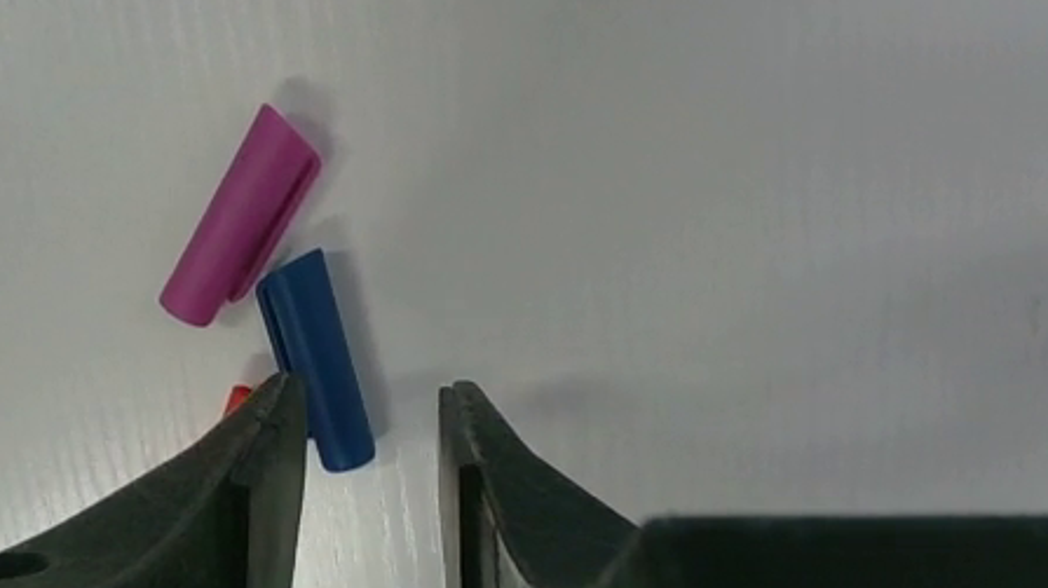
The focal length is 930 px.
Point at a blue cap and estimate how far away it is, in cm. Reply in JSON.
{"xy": [298, 303], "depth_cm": 16.8}
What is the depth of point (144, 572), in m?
0.07
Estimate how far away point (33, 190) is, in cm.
17.3
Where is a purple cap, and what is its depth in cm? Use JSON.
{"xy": [273, 172], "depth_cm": 16.5}
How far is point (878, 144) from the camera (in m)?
0.17
